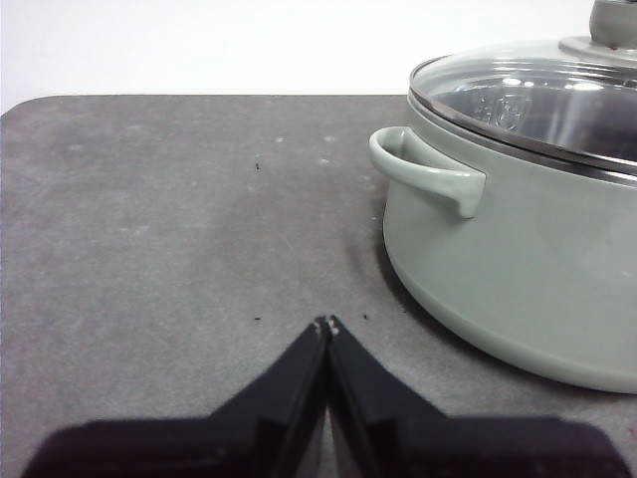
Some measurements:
1. What's the camera depth reading for pixel [137, 73]? (in mm)
It's 701 mm away.
2. How much farther away does pixel [374, 94] sit than pixel [151, 232]? (in mm)
Depth difference is 375 mm.
3. Need to know the nearer one: pixel [565, 444] or pixel [172, 78].
That's pixel [565, 444].
4. Compare the depth of pixel [261, 104] and pixel [464, 199]. Which is farther?
The farther one is pixel [261, 104].
5. What is the Euclidean distance between pixel [374, 94] and pixel [172, 78]? (in mm)
My estimate is 326 mm.
